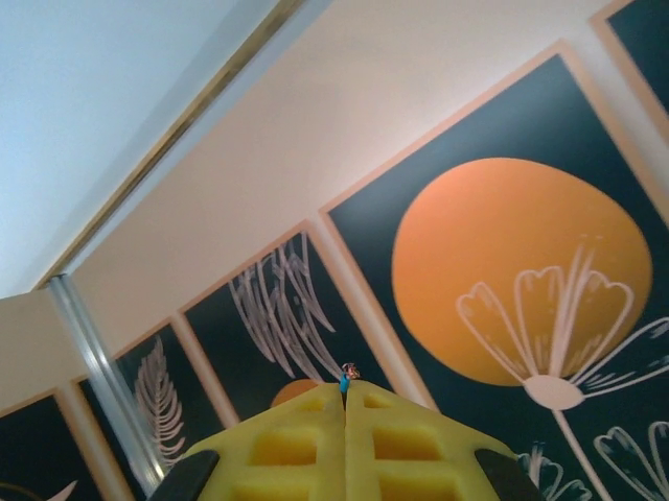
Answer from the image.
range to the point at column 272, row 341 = 64 centimeters
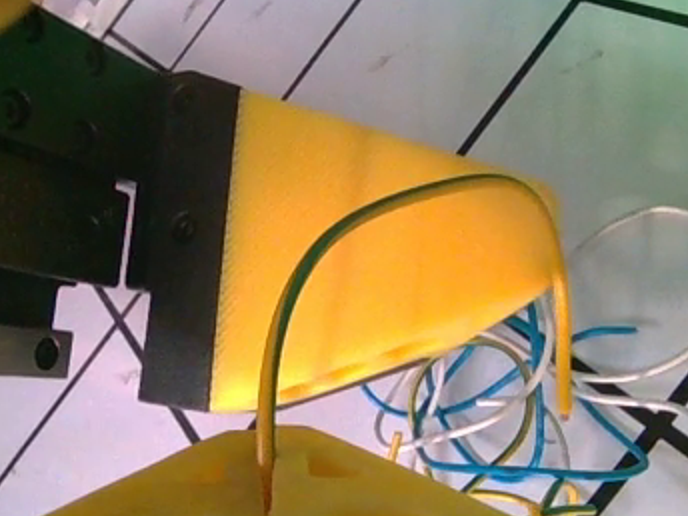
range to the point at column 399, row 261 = 12 centimeters
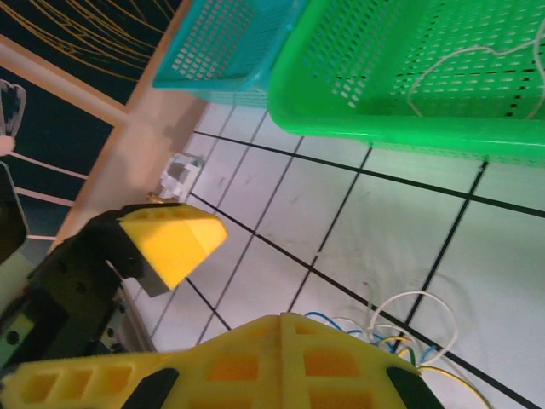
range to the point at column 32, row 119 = 55 centimeters
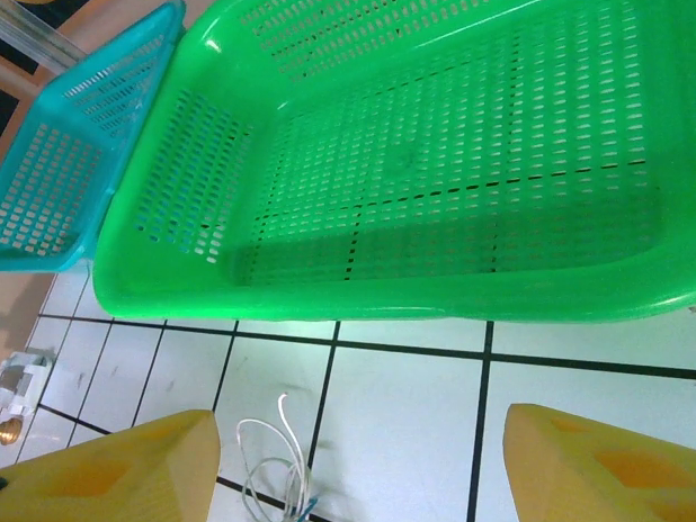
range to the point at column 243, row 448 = 30 centimeters
